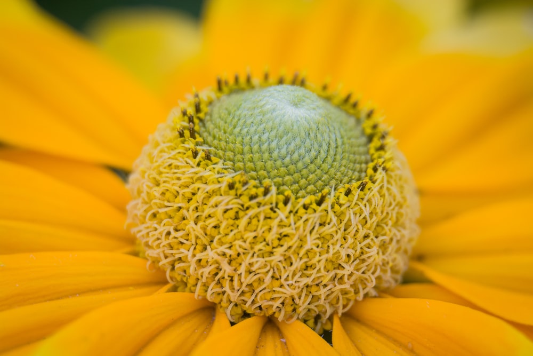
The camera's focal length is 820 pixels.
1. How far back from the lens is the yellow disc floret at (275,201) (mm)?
57 mm
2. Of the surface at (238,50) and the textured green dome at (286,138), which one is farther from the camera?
the surface at (238,50)
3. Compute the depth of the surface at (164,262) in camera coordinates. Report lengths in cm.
5.9 cm
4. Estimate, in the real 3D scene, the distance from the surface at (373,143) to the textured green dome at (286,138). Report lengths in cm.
0.8 cm
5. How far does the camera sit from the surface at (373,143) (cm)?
6.3 cm
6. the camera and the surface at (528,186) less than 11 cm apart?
yes
